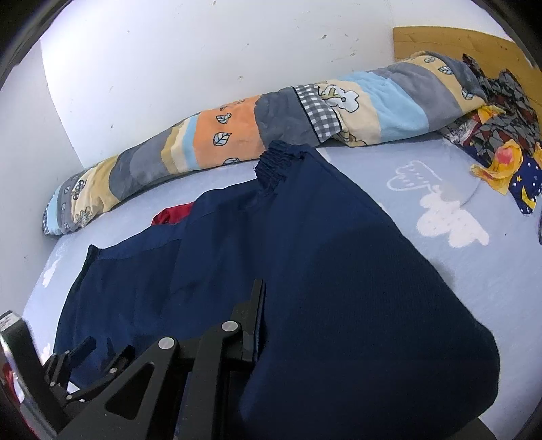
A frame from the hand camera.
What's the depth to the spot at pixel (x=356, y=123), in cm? 37.8
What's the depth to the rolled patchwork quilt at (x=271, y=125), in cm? 40.8
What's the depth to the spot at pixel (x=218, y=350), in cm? 6.2
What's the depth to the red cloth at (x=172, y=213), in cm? 34.1
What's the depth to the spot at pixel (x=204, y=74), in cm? 68.4
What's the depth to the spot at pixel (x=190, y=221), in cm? 28.3
